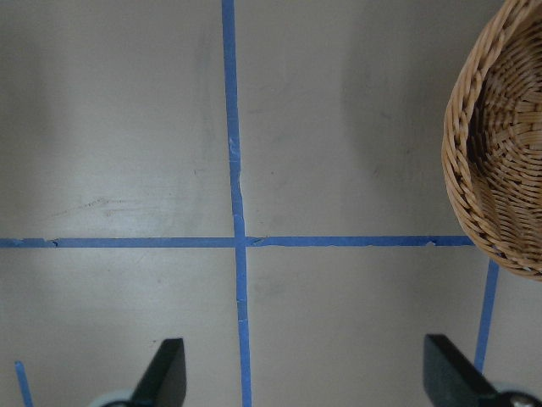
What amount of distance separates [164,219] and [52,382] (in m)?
0.237

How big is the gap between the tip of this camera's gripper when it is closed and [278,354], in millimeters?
262

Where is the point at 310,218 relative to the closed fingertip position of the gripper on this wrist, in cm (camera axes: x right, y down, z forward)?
(2.3, -4.4, 20.0)

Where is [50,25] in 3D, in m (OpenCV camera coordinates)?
(-0.184, -0.147, 0.323)

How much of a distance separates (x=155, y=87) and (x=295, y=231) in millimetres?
175

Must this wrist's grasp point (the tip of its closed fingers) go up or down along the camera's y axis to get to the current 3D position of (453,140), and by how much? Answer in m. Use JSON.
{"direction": "up", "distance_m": 0.100}

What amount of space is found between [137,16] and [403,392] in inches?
17.17

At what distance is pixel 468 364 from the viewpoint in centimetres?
12.2

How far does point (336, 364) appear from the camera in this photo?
1.325 feet

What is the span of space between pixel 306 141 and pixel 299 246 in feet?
0.322

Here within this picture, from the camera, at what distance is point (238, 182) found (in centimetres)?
35.4

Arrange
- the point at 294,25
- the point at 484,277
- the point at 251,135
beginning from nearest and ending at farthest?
the point at 294,25 → the point at 251,135 → the point at 484,277

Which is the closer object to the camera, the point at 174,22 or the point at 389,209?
the point at 174,22

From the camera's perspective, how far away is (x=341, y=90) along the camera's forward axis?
1.074 ft

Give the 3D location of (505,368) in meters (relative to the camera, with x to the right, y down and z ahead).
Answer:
(0.236, 0.167, 0.398)

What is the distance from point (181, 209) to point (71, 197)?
10.3 centimetres

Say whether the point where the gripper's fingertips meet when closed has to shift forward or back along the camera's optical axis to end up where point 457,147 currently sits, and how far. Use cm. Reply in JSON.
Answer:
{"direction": "forward", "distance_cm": 11.0}

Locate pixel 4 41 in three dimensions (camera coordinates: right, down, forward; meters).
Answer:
(-0.225, -0.137, 0.328)

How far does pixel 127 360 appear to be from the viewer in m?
0.414

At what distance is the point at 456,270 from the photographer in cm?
36.9

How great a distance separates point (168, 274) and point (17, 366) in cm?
21.0

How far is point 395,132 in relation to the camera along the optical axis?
33.5cm

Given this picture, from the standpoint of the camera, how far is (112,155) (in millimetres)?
352

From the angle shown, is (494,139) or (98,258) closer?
(494,139)

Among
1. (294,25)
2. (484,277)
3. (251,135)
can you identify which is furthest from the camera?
(484,277)

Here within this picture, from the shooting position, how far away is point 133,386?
0.423 metres

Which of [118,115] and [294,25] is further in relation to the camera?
[118,115]
